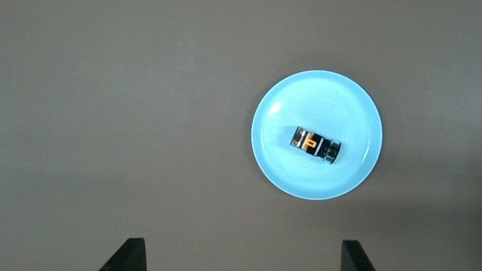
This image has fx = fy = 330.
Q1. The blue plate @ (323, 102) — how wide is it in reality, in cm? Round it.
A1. Just about 19 cm.

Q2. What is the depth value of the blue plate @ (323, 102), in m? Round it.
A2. Approximately 0.49 m.

